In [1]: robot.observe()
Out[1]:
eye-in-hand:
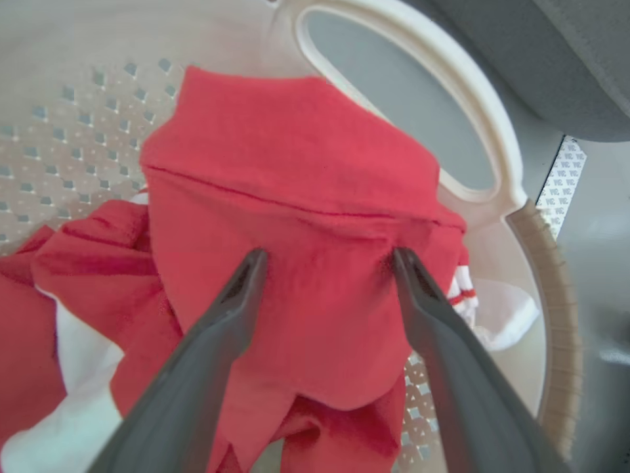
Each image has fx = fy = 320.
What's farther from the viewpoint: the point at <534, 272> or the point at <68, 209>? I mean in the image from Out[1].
point at <68, 209>
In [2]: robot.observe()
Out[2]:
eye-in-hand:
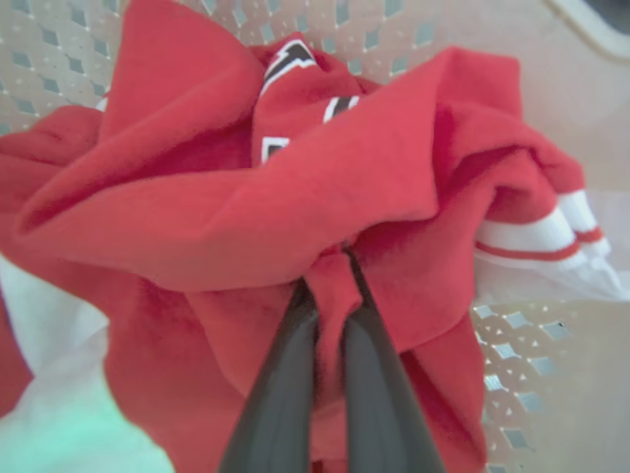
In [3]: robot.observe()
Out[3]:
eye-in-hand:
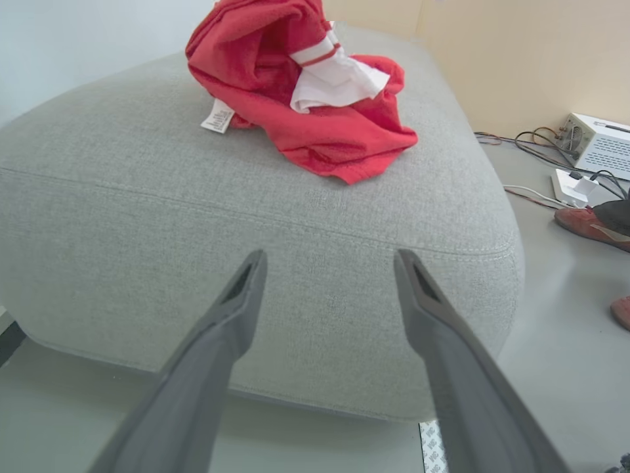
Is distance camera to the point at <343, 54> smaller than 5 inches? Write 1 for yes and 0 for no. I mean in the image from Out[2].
0
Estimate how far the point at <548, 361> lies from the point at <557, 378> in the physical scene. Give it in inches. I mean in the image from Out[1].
0.2
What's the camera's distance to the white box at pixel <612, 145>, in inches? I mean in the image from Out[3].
42.7
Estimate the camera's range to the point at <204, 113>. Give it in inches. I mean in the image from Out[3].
12.6
